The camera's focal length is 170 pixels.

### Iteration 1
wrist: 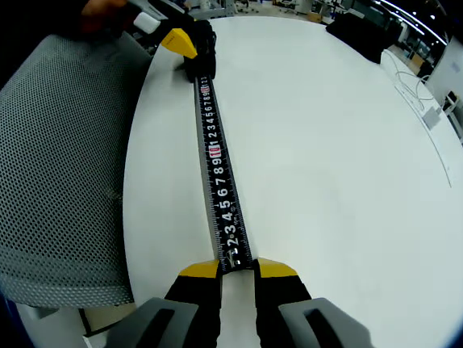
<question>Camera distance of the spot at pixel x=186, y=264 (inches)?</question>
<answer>about 5 inches</answer>

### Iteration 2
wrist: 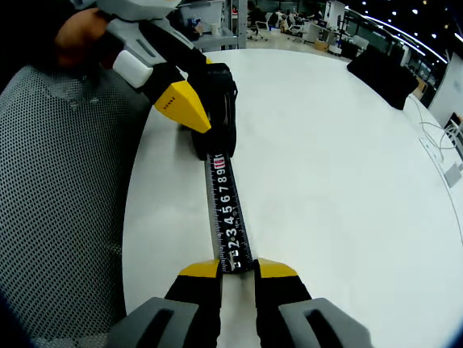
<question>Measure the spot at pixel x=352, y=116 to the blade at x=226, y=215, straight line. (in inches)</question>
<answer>about 11 inches</answer>

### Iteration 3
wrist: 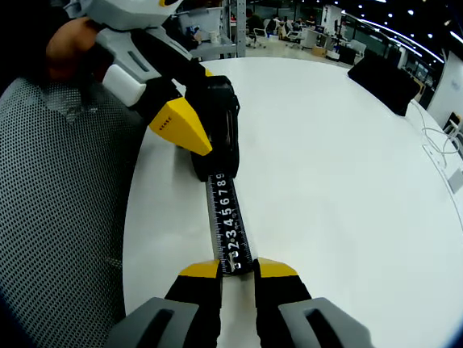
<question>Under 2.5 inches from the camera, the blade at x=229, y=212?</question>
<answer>nope</answer>
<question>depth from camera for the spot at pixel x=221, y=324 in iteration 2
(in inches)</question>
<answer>about 4 inches</answer>
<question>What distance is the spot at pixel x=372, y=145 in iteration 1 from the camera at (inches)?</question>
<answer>about 7 inches</answer>
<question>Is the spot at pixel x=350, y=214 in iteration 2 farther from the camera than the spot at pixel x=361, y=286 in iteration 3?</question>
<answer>yep</answer>
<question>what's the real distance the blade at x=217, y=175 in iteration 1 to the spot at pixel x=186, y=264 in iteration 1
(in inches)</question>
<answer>about 3 inches</answer>
